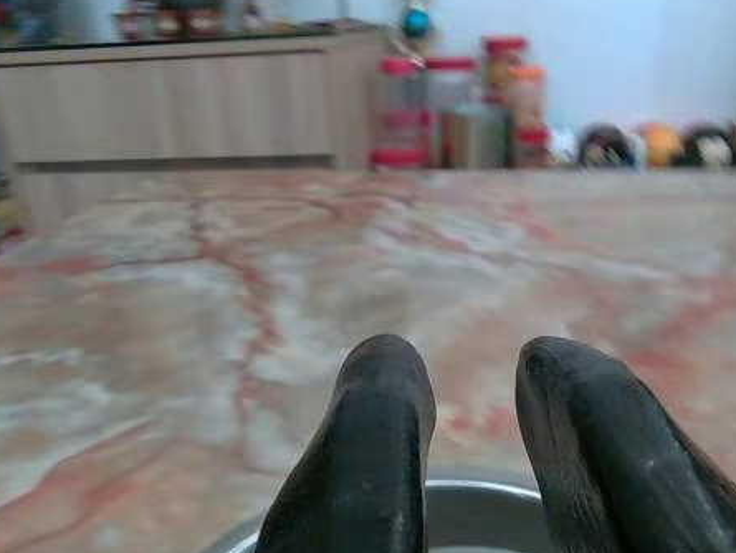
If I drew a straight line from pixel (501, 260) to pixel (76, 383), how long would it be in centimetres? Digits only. 33.0
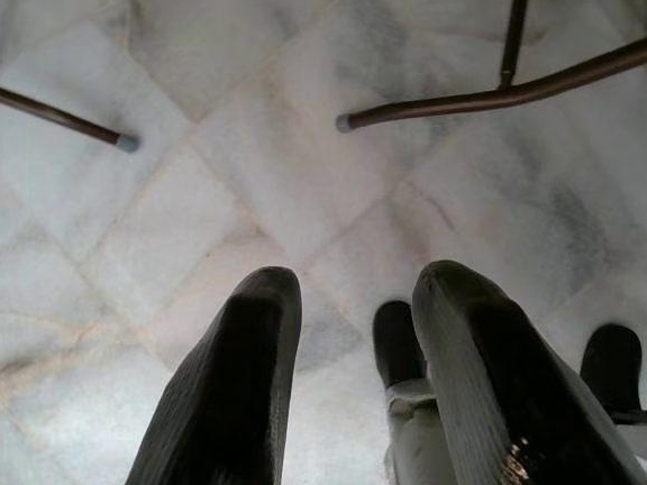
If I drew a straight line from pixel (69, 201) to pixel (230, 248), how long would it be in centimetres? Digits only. 28.0
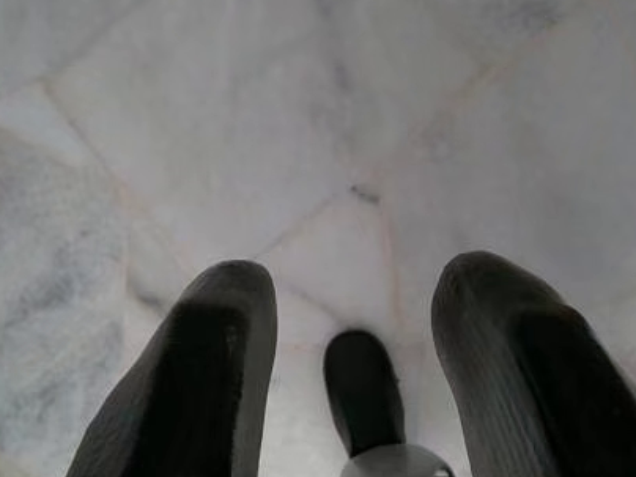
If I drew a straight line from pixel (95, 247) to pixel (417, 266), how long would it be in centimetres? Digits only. 35.4
